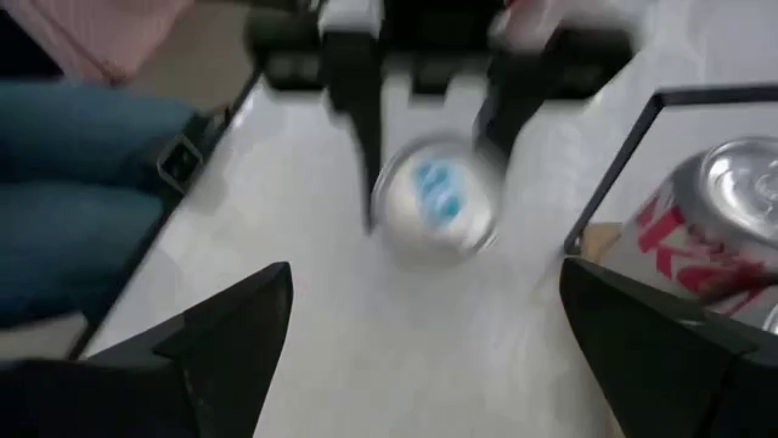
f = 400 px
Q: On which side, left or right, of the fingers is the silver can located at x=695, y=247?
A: right
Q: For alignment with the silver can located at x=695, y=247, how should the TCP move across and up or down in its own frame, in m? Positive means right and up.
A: [0.133, -0.021]
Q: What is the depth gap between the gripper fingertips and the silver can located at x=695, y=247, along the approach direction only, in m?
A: 0.071
